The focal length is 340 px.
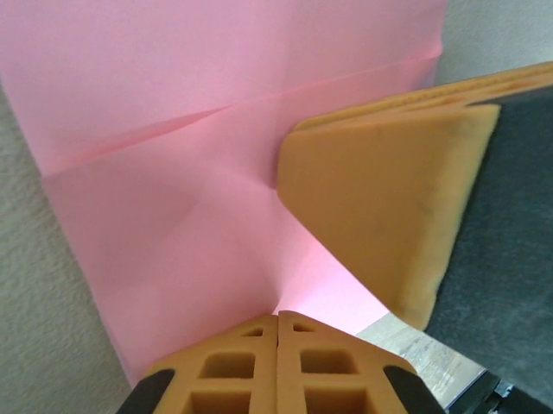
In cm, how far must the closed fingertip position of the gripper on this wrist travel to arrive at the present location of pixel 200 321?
2.4

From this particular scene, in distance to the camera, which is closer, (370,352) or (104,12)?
(104,12)

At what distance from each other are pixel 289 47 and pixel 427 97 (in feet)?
0.097

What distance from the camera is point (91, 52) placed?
4.8cm

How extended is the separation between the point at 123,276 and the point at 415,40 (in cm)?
8.9

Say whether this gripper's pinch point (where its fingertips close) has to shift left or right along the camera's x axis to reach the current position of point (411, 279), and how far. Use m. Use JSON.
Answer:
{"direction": "right", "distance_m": 0.020}

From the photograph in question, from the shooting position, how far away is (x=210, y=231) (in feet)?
0.235

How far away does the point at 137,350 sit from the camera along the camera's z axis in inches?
2.90

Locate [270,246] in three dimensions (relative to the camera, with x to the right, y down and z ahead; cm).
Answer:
(-0.1, 1.0, 8.4)

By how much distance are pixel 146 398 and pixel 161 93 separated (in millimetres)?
51

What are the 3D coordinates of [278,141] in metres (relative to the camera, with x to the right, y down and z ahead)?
(0.001, -0.014, 0.073)

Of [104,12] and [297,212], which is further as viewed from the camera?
[297,212]

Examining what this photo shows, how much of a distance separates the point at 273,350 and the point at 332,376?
0.047ft

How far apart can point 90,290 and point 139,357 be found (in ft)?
0.074

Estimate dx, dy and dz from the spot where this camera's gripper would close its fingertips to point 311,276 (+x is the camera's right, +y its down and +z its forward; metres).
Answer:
(0.010, -0.013, 0.005)

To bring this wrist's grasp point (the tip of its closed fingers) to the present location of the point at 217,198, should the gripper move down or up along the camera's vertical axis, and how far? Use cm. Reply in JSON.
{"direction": "up", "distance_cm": 3.5}

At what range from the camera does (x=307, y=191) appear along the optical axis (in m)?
0.067

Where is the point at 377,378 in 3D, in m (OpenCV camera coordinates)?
(0.018, 0.031, 0.059)

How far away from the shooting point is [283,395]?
55 mm

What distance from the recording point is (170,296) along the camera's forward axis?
0.072 m

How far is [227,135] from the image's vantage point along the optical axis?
0.215 feet

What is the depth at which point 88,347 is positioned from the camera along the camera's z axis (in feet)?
0.218

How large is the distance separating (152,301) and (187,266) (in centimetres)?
1.0

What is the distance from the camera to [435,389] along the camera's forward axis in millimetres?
239
